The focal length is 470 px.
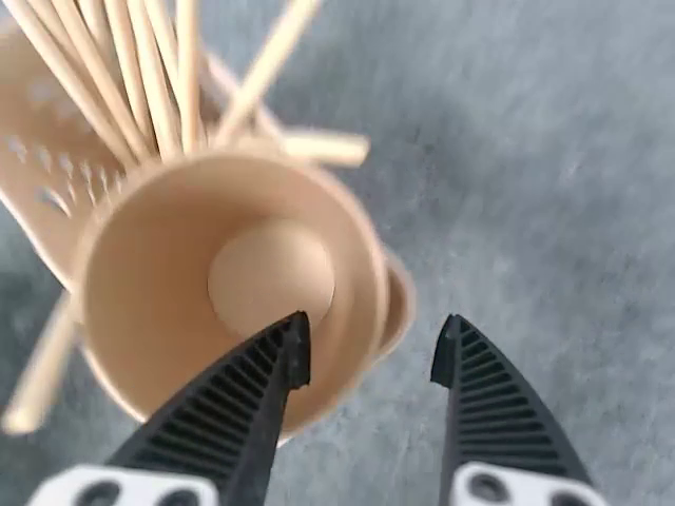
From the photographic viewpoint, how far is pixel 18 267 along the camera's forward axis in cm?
29.3

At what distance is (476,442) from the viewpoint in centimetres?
8.8

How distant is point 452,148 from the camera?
0.30 metres

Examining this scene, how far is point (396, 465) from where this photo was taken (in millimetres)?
289

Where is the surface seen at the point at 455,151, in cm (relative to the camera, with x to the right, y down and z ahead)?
(6.8, -6.5, 30.4)

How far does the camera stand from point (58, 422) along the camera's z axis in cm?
28.7

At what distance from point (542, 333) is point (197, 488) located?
264 mm

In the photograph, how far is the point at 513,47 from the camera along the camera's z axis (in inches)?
12.23

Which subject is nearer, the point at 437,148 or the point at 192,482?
the point at 192,482

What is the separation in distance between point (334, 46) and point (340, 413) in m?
0.23

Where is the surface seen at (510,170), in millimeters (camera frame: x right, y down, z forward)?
(104, -53, 303)

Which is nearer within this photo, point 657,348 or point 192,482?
point 192,482

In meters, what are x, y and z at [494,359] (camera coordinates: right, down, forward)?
(0.034, 0.025, 0.111)

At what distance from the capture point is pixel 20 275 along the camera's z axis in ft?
0.96

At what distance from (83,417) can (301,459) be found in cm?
13.3

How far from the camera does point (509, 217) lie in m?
0.30

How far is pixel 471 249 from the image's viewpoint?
0.30m

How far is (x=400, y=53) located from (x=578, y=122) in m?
0.12

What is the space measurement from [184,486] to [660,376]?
0.31 m

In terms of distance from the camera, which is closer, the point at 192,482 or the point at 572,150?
the point at 192,482

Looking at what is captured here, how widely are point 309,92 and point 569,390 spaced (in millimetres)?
247
